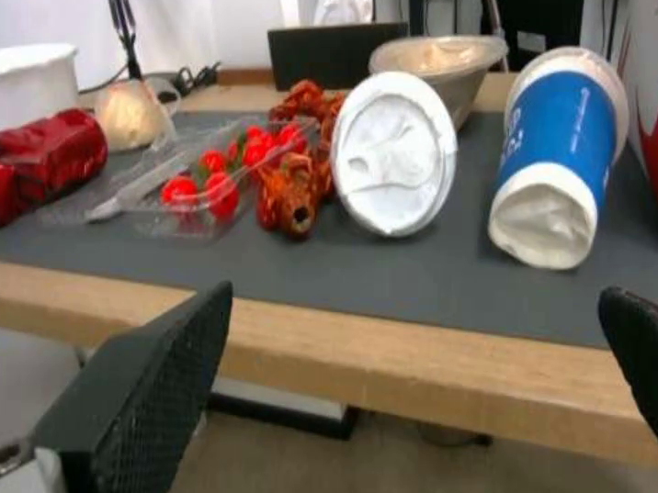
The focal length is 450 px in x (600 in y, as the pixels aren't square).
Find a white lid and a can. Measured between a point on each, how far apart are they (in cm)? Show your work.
White lid: pixel (393, 143), depth ≈ 30.7 cm
Can: pixel (565, 120), depth ≈ 28.6 cm
Offset across the image ≈ 11.0 cm
Depth offset = 30.7 - 28.6 = 2.1 cm
Distance = √(offset across the image² + depth offset²) = √(11.0² + 2.1²) = 11.2 cm
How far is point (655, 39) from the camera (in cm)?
32.5
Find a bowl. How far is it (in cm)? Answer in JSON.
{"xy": [427, 56], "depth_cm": 59.4}
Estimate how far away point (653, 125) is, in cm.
32.3
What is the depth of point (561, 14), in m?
2.447
